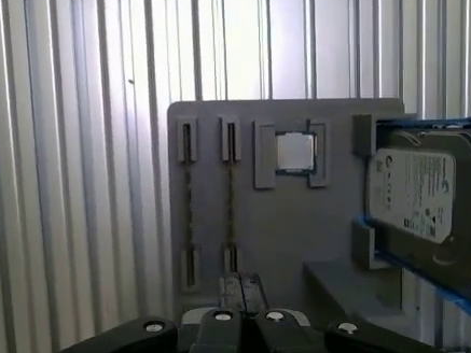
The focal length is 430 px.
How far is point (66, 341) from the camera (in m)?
0.378
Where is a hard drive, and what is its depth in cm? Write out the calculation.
Position in the image: (440, 213)
Edge pixels: (434, 283), (453, 125)
Size in pixels = sqrt((453 - 434)**2 + (283 - 125)**2) = 159 px
Physical size ~ 10.3 cm
Distance from the camera = focal length * physical size / size in pixels = 430 * 10.3 / 159 = 27.9 cm
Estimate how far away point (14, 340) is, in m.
0.384
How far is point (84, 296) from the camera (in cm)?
38.2
